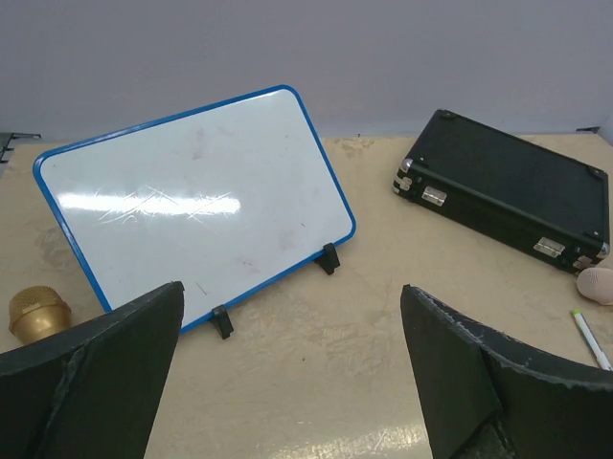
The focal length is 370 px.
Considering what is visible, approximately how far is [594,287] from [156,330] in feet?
1.812

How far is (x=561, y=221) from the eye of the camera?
50.5cm

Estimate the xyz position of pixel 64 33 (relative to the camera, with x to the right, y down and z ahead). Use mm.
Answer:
(-329, -264, 490)

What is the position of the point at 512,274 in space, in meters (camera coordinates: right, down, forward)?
(0.276, 0.059, 0.511)

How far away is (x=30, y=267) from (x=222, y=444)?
299 millimetres

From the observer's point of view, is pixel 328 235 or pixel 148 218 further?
pixel 328 235

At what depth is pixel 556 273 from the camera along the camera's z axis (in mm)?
523

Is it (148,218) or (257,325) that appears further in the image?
(257,325)

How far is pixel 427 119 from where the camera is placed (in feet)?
2.376

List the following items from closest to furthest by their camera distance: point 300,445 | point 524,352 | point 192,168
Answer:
point 524,352
point 300,445
point 192,168

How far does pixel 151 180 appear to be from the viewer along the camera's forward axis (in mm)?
380

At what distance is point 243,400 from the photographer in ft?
1.185

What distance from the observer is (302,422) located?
355 millimetres

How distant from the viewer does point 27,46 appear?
0.493 m

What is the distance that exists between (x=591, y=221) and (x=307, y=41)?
48.5 centimetres

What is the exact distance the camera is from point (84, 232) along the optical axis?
13.66 inches

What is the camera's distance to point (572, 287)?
510 millimetres

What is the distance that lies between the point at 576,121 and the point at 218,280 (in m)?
0.856

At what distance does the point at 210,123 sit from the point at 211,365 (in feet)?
0.853

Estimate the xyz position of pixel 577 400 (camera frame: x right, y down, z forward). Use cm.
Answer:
(3.9, 2.5, 5.5)

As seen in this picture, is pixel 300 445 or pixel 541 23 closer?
pixel 300 445

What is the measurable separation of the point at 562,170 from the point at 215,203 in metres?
0.538

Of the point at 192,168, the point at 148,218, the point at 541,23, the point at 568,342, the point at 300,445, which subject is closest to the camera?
the point at 300,445
